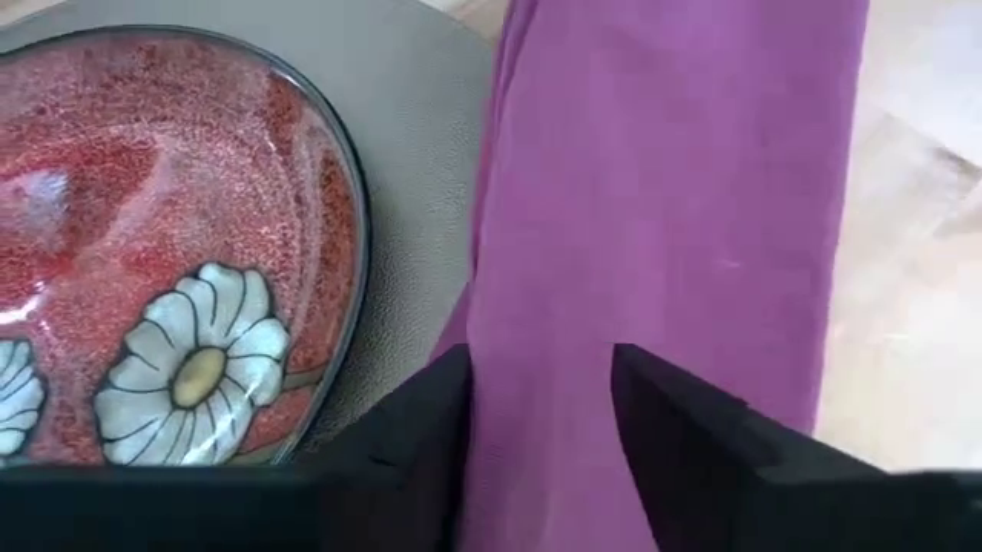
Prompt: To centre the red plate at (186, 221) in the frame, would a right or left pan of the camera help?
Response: left

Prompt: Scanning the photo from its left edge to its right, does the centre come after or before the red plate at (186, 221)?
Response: after

